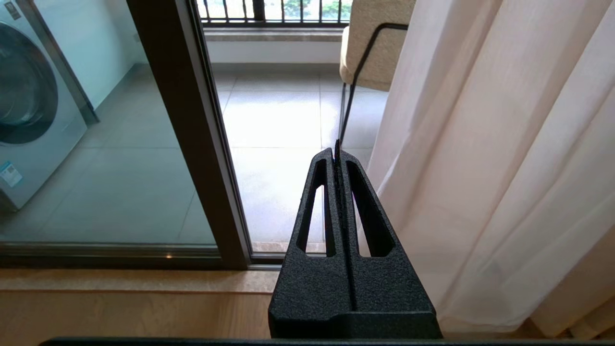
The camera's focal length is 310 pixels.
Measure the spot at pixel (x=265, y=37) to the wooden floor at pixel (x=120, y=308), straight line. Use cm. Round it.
177

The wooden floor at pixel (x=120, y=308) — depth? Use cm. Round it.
107

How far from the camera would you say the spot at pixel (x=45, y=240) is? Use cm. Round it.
115

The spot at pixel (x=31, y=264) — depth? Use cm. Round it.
116

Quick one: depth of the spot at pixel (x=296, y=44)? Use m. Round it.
2.14

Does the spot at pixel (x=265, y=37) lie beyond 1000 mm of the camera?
Yes.

